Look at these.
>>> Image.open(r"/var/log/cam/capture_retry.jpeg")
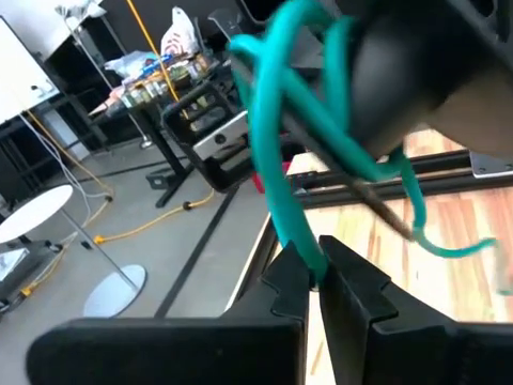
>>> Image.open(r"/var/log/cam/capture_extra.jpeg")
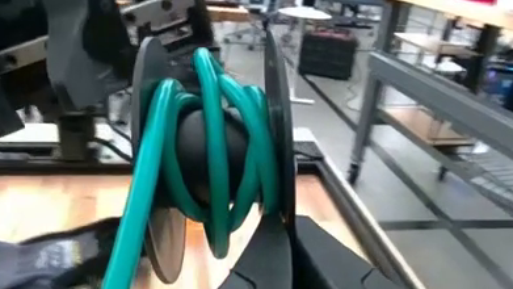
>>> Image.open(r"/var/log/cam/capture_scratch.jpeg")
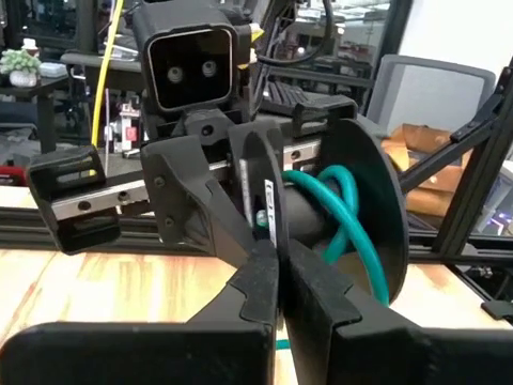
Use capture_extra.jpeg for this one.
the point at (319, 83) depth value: 4.2 m.
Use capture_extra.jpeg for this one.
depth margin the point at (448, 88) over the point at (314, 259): 1.6 m.
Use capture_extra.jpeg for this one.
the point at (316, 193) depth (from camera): 0.6 m.
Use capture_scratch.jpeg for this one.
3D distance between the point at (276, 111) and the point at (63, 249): 0.7 m.
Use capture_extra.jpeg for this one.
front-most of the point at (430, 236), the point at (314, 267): The point at (314, 267).
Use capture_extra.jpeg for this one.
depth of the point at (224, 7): 2.2 m.
